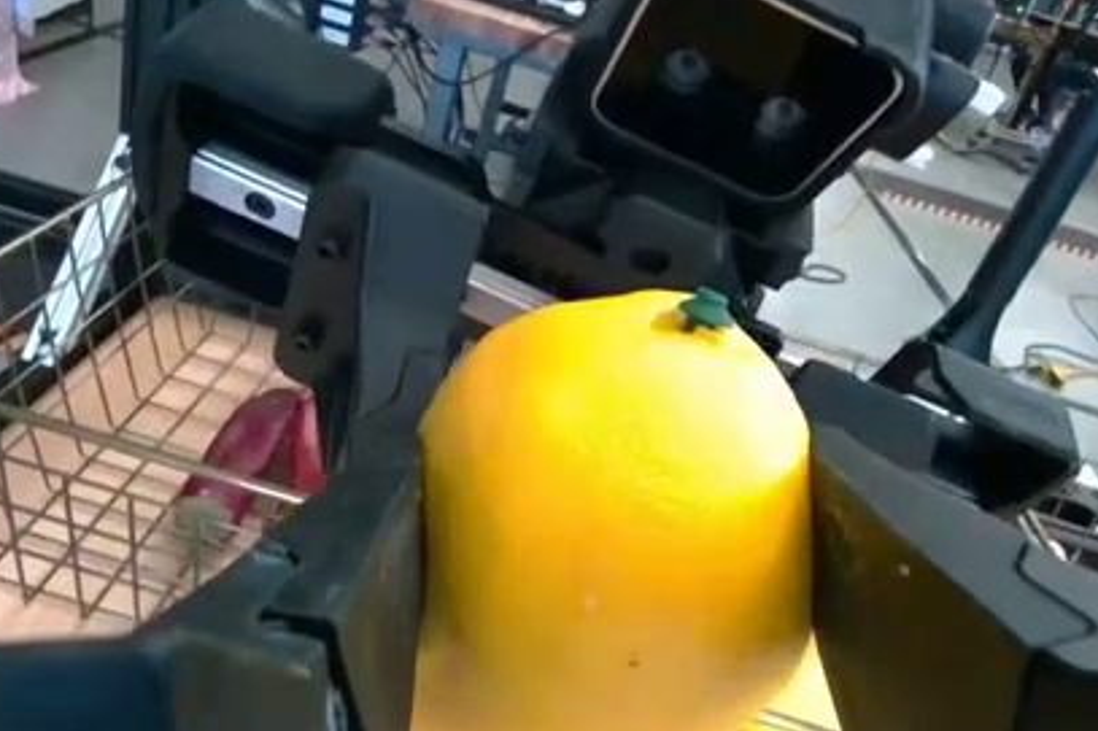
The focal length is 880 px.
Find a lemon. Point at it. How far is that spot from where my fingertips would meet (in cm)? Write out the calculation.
Where the fingertips would meet: at (606, 480), depth ≈ 10.9 cm
Lemon: at (613, 635), depth ≈ 9.0 cm
Forward = object depth - fingertip depth = 9.0 - 10.9 = -1.9 cm
Right of the fingertips ≈ -0.1 cm
Down from the fingertips ≈ 1.3 cm
Straight-line distance = sqrt(forward^2 + right^2 + down^2) = sqrt((-1.9)^2 + (-0.1)^2 + 1.3^2) = 2.3 cm
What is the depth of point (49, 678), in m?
0.038
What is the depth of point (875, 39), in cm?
13.5
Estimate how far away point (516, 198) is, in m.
0.168
